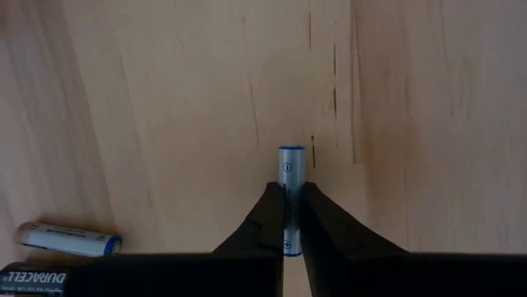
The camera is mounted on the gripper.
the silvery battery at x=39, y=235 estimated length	4.3 cm.
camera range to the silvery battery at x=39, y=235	11.3 cm.
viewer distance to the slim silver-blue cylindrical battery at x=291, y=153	10.0 cm.
